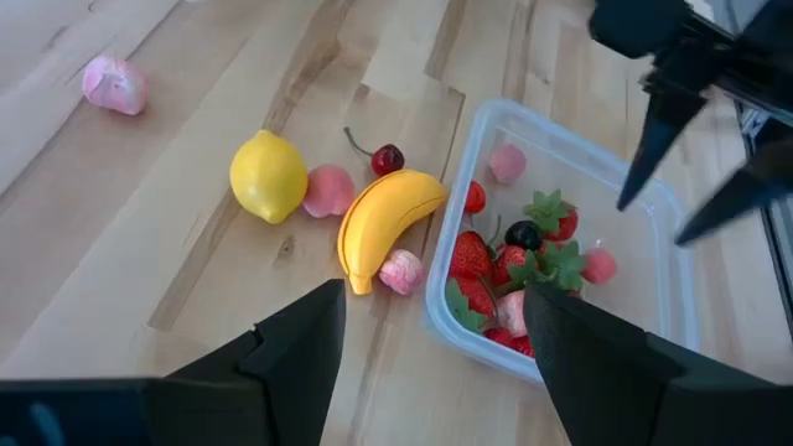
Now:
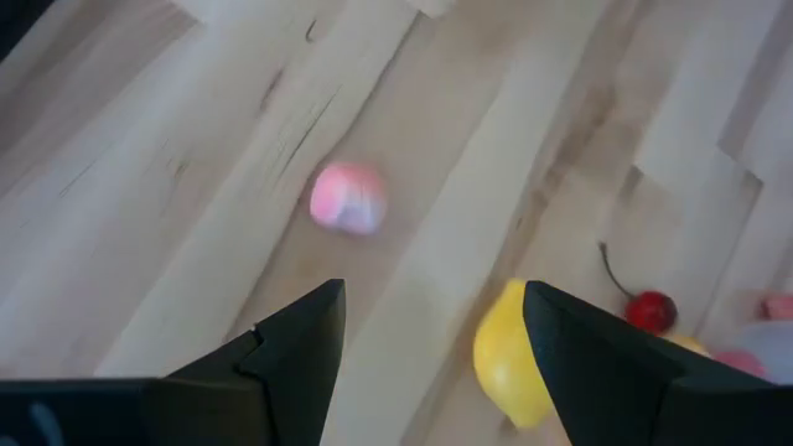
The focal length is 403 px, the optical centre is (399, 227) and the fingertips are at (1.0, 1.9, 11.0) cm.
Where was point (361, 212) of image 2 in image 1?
[119, 80]
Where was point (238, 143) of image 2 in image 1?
[24, 65]
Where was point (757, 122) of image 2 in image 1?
[450, 61]
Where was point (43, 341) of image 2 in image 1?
out of view
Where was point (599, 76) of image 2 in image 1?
[324, 35]
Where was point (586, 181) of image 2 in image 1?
[325, 92]
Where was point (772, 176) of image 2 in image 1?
[469, 90]
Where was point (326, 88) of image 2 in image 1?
[105, 37]
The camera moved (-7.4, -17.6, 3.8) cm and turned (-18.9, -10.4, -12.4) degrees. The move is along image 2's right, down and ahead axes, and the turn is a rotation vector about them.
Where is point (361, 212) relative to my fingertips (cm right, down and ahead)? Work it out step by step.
Match in image 1: (119, 80)
Lens distortion: small
With the camera's turn undone = (119, 80) rotated by (18.9, 10.4, 12.4) degrees = (225, -131)
Parallax in y = -131 - 212 = -343 px
Pixels from centre = -131 - 227 = -358 px
Depth = (focal length * move down - pixels from centre * move ahead) / parallax = (403 * (-17.6) - (-358) * 3.8) / (-343) = (-7092.8 - (-1360.4)) / (-343) = -5732.4 / (-343) = 16.7 cm
Right of the camera = (x - centre x) * depth / focal length = (361 - 399) * 16.7 / 403 = -1.6 cm
Down from the camera = (y - centre y) * depth / focal length = (212 - 227) * 16.7 / 403 = -0.6 cm
From the fingertips = (right, down, depth) - fingertips = (-1.6, -0.6, 16.7) - (1.0, 1.9, 11.0) = (-2.6, -2.5, 5.7) cm
Between the fingers? no
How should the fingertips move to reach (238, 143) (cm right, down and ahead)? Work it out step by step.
Match in image 1: (24, 65)
Lens distortion: small
With the camera's turn undone = (24, 65) rotated by (18.9, 10.4, 12.4) degrees = (133, -163)
Parallax in y = -163 - 143 = -306 px
Pixels from centre = -163 - 227 = -390 px
Depth = (focal length * move down - pixels from centre * move ahead) / parallax = (403 * (-17.6) - (-390) * 3.8) / (-306) = (-7092.8 - (-1482)) / (-306) = -5610.8 / (-306) = 18.3 cm
Right of the camera = (x - centre x) * depth / focal length = (238 - 399) * 18.3 / 403 = -7.3 cm
Down from the camera = (y - centre y) * depth / focal length = (143 - 227) * 18.3 / 403 = -3.8 cm
From the fingertips = (right, down, depth) - fingertips = (-7.3, -3.8, 18.3) - (1.0, 1.9, 11.0) = (-8.3, -5.7, 7.3) cm
Between the fingers? no
